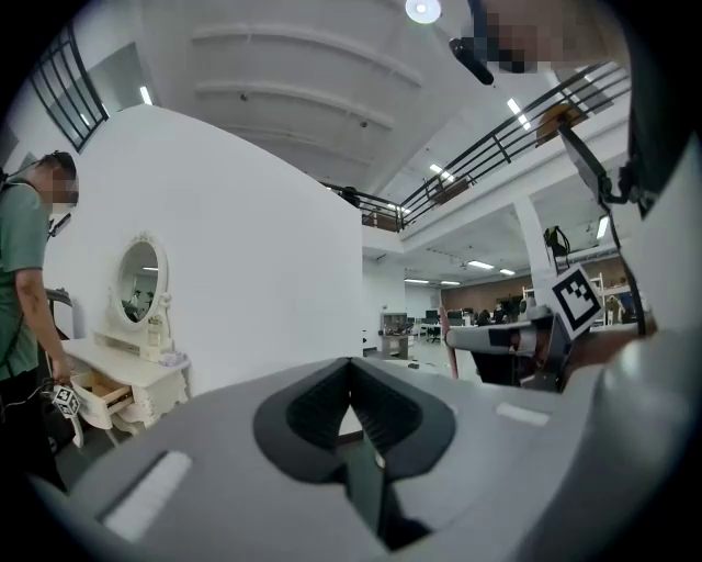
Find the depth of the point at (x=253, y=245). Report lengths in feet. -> 3.4 ft.
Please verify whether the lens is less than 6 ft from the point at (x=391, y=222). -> No.
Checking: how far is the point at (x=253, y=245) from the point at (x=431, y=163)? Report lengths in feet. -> 19.4 ft.
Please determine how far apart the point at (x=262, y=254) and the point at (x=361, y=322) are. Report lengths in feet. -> 2.9 ft.
